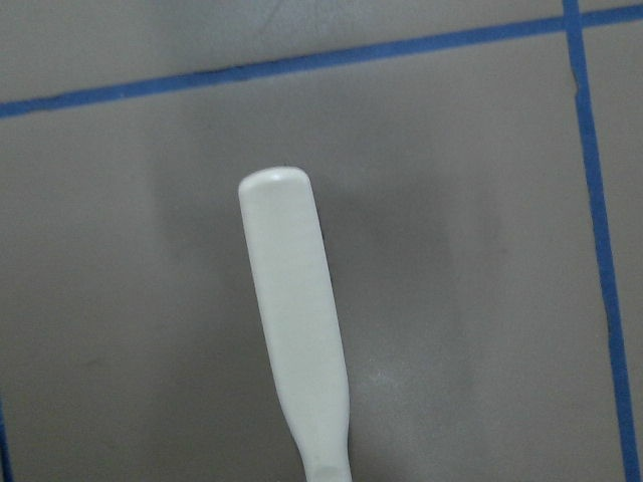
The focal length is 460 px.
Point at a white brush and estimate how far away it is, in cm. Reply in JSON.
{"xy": [284, 241], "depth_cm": 24.9}
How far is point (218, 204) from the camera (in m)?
0.30
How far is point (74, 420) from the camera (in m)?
0.31
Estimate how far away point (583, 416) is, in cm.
30.1
